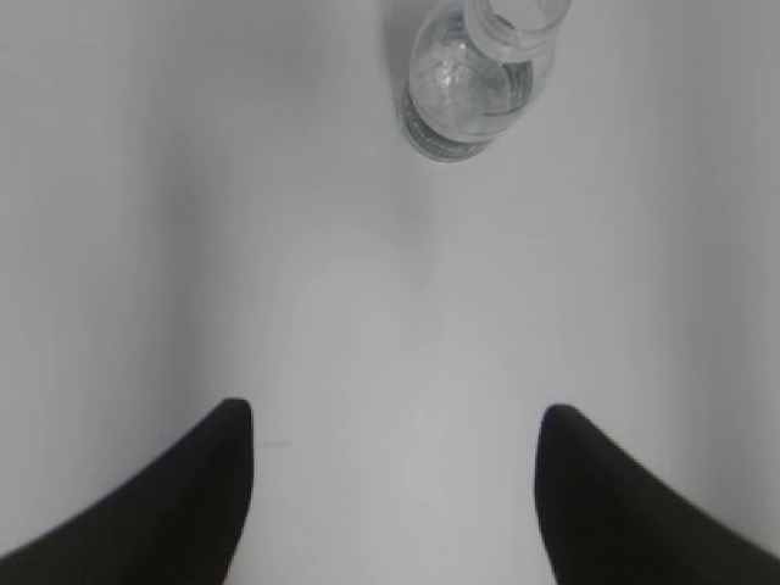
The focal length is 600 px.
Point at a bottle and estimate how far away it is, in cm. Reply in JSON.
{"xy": [483, 54], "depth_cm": 24.4}
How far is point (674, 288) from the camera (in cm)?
37.4
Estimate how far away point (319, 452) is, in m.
0.366
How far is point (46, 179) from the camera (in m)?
0.360
